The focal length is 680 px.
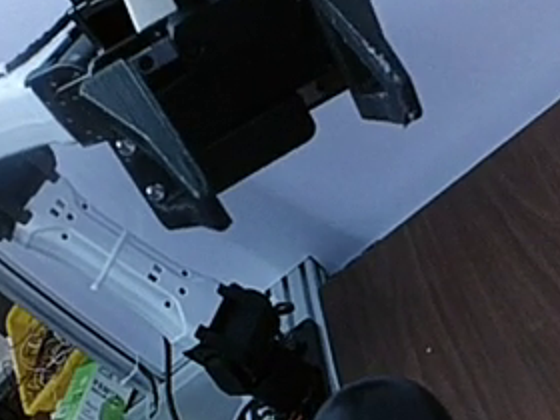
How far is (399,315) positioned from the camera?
2.204 ft

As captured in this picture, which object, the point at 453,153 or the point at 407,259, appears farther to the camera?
the point at 453,153

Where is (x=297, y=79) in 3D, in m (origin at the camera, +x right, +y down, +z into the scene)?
(0.006, -0.050, 0.257)

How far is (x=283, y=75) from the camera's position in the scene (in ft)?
0.83

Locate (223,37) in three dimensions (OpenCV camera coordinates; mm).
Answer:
(-21, -61, 237)

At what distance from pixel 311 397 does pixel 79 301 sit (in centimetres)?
36.5

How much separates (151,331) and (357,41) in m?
0.75

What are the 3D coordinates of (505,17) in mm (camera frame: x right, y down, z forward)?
(250, -221, 717)

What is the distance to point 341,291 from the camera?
2.536ft

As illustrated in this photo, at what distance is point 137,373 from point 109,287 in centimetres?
37.2

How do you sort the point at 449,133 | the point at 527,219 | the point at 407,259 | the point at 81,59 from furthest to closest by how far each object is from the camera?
1. the point at 449,133
2. the point at 407,259
3. the point at 527,219
4. the point at 81,59

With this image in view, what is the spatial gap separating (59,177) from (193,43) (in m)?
0.39

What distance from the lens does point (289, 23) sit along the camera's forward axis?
0.797ft

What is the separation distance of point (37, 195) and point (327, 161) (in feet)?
1.14

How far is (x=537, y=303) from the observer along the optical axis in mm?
549

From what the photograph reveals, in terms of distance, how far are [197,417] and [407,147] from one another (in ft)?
1.36

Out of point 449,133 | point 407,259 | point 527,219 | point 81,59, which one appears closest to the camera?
point 81,59

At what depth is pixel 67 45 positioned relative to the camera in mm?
369

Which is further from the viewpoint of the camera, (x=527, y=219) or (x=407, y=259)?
(x=407, y=259)

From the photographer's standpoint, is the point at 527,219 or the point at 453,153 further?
the point at 453,153

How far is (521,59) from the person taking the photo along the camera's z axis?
0.74m

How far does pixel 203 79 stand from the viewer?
243 mm

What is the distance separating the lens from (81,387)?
36.96 inches
